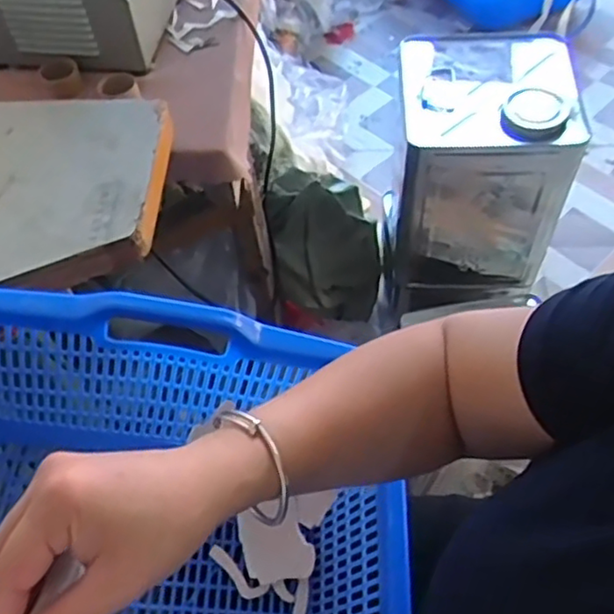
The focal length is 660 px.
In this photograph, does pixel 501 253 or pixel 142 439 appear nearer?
pixel 142 439

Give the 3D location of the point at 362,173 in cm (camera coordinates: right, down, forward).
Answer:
(13.5, -32.3, 158.4)

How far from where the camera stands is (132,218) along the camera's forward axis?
0.57 meters

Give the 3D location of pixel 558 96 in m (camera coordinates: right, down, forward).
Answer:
(0.310, -0.259, 0.809)

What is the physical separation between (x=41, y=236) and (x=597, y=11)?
1.58 meters

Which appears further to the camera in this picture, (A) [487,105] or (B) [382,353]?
(A) [487,105]

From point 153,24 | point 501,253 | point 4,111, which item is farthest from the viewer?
point 501,253

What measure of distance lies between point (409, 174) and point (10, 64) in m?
0.61

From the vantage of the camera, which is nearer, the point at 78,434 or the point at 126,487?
the point at 126,487

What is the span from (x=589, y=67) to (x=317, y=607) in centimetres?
146.4

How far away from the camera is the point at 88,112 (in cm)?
66.2

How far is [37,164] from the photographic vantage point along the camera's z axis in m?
0.62

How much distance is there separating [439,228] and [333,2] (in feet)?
3.50

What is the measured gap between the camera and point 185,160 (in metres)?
0.70

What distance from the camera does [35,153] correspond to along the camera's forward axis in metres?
0.62

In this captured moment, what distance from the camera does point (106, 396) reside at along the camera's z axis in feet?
1.98

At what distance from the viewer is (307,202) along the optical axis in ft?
3.40

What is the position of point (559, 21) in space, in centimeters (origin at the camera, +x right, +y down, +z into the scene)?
(66.0, -74.7, 171.6)

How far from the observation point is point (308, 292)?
3.645ft

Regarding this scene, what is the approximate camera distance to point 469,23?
6.015 ft

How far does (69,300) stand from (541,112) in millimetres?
607

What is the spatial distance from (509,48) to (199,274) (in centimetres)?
53.5

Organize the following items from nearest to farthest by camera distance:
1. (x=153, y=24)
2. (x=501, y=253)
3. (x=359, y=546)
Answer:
(x=359, y=546) → (x=153, y=24) → (x=501, y=253)
